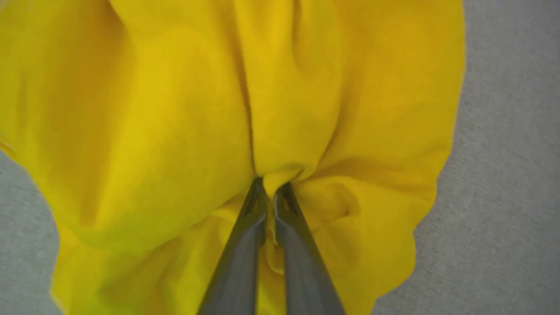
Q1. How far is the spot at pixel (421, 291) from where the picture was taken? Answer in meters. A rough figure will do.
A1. Around 0.12 m.

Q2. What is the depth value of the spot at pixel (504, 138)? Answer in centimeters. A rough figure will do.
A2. Around 13 cm.

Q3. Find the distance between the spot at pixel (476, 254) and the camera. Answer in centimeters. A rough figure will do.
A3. Around 12 cm.

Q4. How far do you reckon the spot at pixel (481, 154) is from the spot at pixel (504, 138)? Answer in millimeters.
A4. Around 24 mm.

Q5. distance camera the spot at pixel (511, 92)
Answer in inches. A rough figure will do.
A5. Around 6 in.

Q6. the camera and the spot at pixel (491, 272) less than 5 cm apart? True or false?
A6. False.

